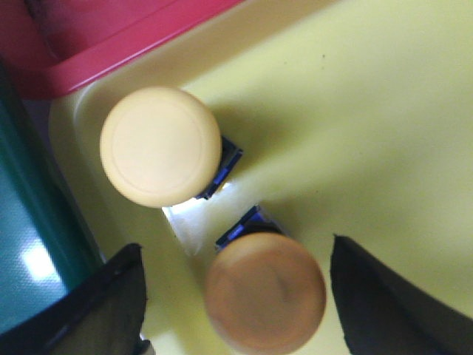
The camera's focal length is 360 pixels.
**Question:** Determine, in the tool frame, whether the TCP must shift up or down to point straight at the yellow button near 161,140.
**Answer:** up

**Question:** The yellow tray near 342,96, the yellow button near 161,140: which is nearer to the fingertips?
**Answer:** the yellow button

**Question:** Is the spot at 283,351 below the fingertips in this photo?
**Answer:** yes

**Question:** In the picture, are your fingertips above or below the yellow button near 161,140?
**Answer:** below

